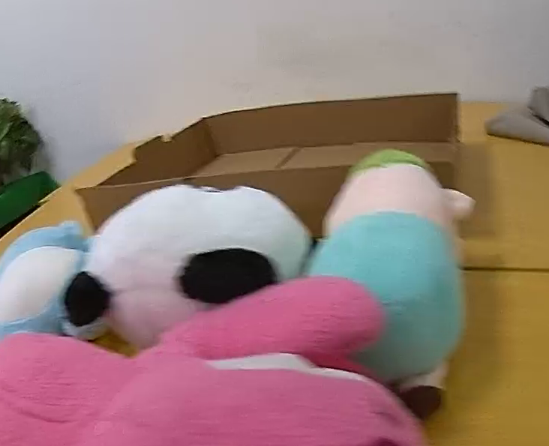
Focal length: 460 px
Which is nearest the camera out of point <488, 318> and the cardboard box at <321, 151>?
Point <488, 318>
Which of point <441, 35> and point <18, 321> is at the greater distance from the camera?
Point <441, 35>
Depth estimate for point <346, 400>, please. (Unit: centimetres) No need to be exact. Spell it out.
Fourteen centimetres
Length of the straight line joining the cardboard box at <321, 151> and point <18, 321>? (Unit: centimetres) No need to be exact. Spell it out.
Fifty-three centimetres
